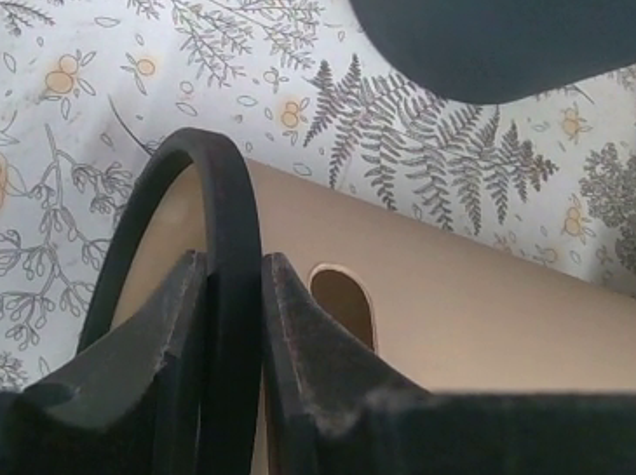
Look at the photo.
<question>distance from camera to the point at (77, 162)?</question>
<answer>30.7 cm</answer>
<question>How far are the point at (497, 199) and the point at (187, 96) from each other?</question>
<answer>18.4 cm</answer>
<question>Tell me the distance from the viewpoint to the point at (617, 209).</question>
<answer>42.6 cm</answer>
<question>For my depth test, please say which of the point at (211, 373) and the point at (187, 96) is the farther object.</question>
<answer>the point at (187, 96)</answer>
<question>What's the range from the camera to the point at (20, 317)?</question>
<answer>29.3 cm</answer>
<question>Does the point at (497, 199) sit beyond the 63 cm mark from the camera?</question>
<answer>no</answer>
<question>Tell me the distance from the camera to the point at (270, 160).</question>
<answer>34.4 cm</answer>
